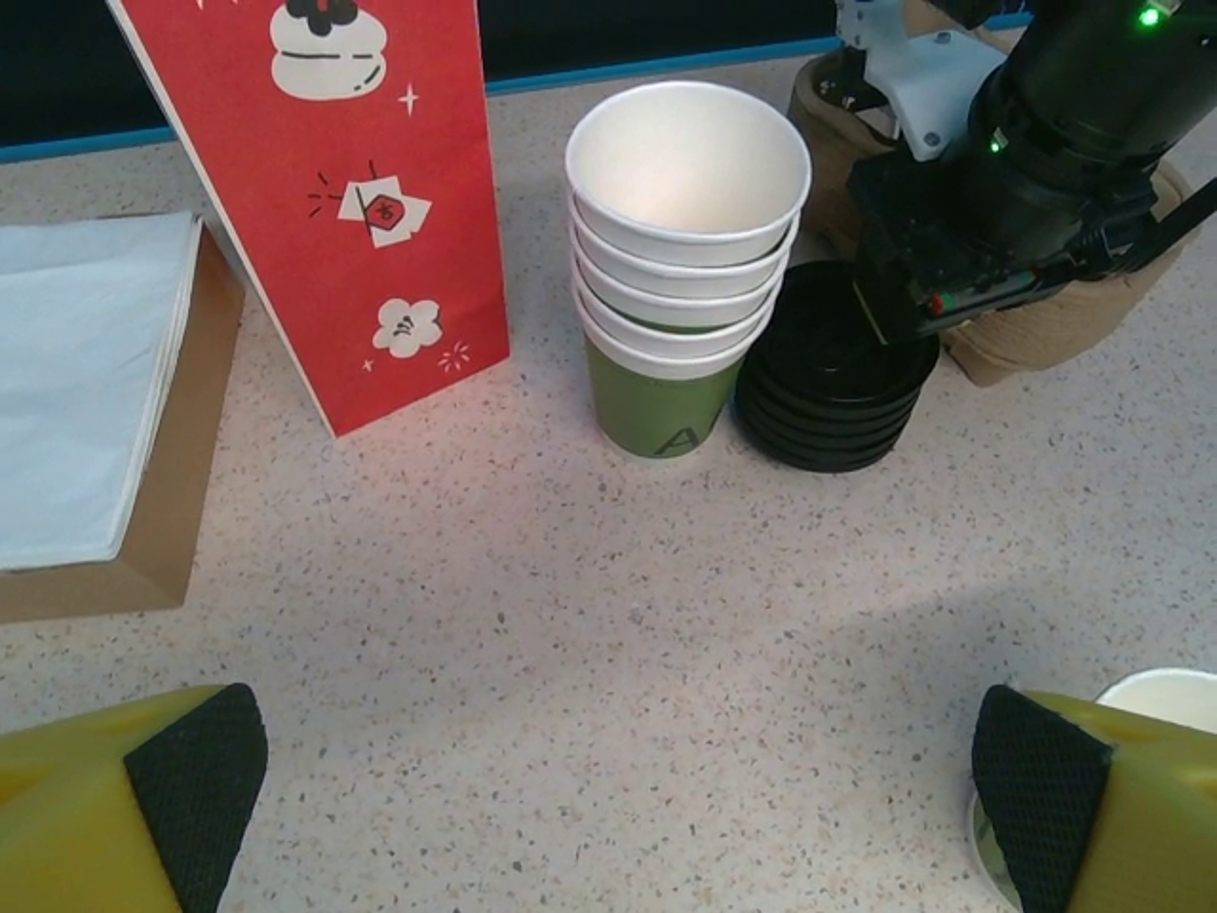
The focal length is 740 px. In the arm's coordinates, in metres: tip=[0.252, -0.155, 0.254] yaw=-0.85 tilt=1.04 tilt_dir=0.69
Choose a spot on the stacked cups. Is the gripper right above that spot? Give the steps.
Stacked cups: at (685, 248)
Where the gripper would land: (587, 859)
Offset right in the picture ≈ 0.024 m
Offset up in the picture ≈ 0.170 m
Picture right, in the arm's axes = (cos(yaw), sin(yaw)) = (cos(-0.85), sin(-0.85)) = (0.660, -0.751)
Picture up, in the arm's axes = (-sin(yaw), cos(yaw)) = (0.751, 0.660)
Move = offset right × picture right + offset up × picture up = 0.024 × (0.660, -0.751) + 0.170 × (0.751, 0.660) = (0.144, 0.094) m
Goal = tip + move = (0.252, -0.155) + (0.144, 0.094) = (0.396, -0.061) m
Length of the move = √(0.144² + 0.094²) = 0.172 m
Lined up (within 0.02 m)? 0.172 ≥ 0.02, so no
